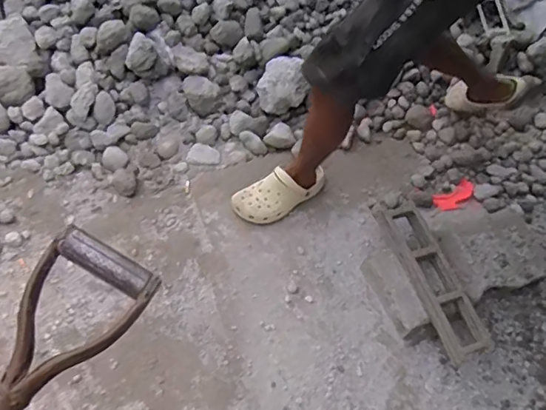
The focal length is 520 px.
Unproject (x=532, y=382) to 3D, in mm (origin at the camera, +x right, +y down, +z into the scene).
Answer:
(625, 427, 1243)

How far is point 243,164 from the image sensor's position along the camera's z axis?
1518 millimetres

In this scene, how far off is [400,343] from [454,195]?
1.704 feet

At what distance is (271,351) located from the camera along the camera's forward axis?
1197 mm

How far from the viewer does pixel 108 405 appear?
1.123 meters

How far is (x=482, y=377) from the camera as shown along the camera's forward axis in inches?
48.79

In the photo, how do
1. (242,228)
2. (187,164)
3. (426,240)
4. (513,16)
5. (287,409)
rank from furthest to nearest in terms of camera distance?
(513,16)
(187,164)
(242,228)
(426,240)
(287,409)

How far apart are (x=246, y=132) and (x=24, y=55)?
76.7 centimetres

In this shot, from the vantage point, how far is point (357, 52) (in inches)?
35.75

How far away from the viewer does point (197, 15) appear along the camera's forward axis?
1.630 m

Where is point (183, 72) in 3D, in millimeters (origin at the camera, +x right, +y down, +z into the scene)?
(-266, -396, 1538)

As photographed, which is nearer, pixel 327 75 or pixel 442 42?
pixel 327 75

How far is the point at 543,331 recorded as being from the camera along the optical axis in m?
1.320

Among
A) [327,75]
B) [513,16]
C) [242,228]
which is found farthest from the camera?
[513,16]

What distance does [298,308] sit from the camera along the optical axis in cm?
126.4

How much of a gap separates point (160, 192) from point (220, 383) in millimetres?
577

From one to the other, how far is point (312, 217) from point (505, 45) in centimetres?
93.3

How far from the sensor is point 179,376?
45.64 inches

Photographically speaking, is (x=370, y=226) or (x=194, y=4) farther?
(x=194, y=4)

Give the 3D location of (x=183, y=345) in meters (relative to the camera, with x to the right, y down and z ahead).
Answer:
(-0.207, 0.328, 1.199)

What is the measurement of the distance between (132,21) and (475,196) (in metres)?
1.168

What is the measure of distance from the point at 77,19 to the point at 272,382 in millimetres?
1260

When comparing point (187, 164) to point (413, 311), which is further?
point (187, 164)
